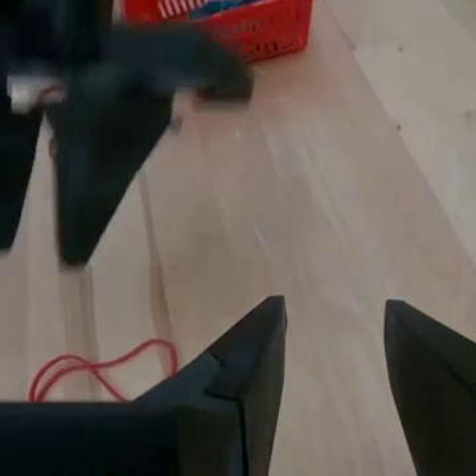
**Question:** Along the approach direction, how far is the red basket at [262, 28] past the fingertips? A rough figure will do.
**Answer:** 28 centimeters

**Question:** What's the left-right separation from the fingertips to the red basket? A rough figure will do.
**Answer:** 4 centimeters left

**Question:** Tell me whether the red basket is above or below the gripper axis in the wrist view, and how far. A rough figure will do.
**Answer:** 9 centimeters up

